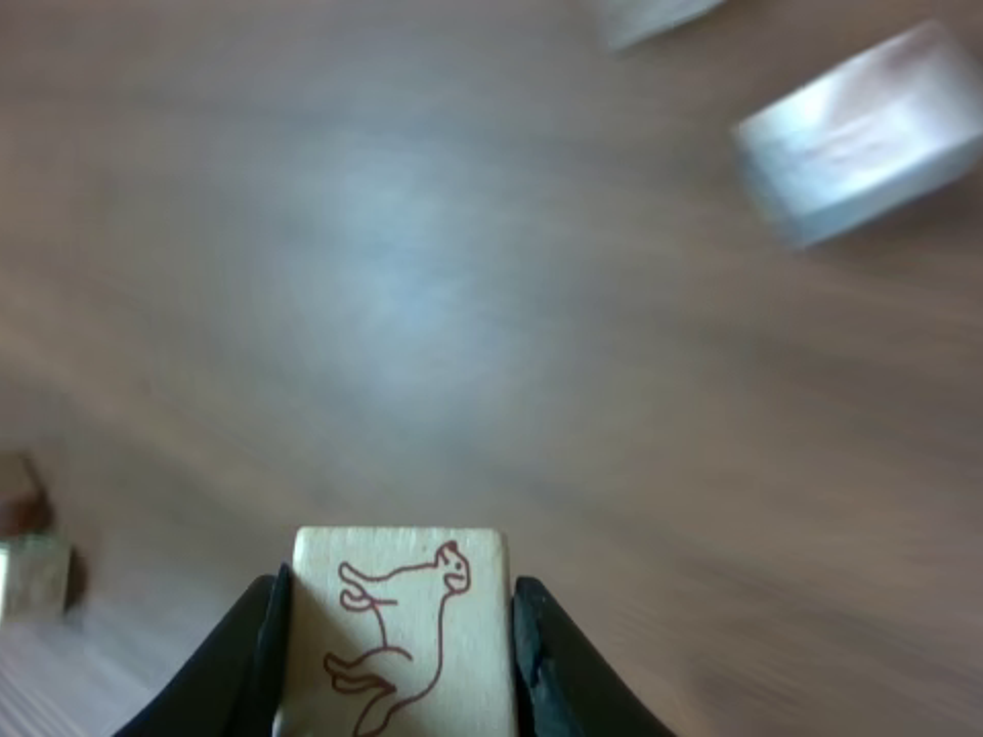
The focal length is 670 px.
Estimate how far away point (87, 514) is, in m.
0.287
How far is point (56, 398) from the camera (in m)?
0.305
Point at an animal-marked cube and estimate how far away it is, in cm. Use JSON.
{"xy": [883, 132], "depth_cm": 14.7}
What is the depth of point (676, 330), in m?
0.190
